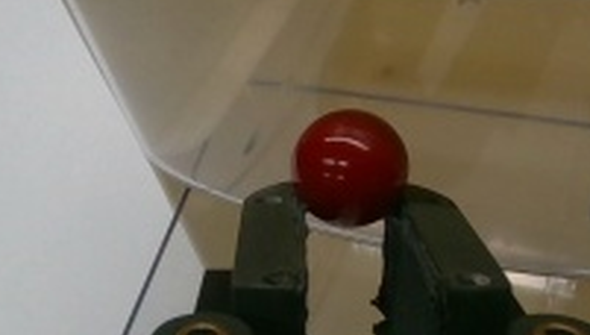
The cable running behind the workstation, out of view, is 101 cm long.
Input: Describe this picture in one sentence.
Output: A dark two-fingered gripper holds a shiny red ball between its fingertips, with a clear, see-through panel or container behind it.
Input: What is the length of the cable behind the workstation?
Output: 101 cm
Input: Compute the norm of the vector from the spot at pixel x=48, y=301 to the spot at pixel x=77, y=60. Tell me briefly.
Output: It comes to 161 millimeters.
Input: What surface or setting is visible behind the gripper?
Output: Behind it is a clear, see-through panel or container over a tan surface with thin dark lines, next to a plain pale area.
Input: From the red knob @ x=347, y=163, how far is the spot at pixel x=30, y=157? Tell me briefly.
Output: Best guess: 265 millimeters.
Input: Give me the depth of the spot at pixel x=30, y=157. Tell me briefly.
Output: I'd estimate 321 millimeters.
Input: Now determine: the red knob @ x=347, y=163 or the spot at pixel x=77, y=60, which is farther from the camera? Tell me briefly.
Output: The spot at pixel x=77, y=60 is more distant.
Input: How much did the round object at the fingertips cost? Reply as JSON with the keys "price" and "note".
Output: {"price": null, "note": "The photo doesn't show what it cost, so I can't tell."}
